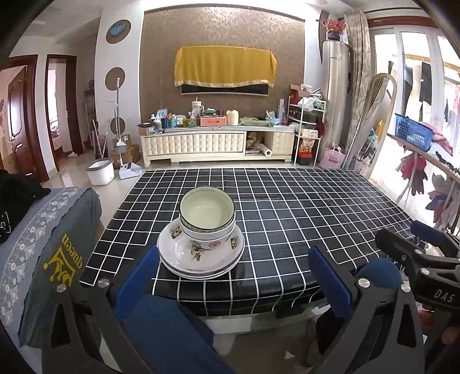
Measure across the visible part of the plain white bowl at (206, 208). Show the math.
Physical size ≈ 10.2 cm
Edge pixels: (179, 208), (234, 208)
Size in the image = 234 - 179 = 55 px
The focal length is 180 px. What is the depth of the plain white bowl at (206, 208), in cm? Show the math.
Depth = focal length · physical size / size in the image = 180 · 10.2 / 55 = 33.4 cm
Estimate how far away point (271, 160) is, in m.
2.07
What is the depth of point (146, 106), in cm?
179.7
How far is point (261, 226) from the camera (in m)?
0.46
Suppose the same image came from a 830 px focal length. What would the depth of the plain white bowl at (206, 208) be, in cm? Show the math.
Depth = focal length · physical size / size in the image = 830 · 10.2 / 55 = 153.9 cm
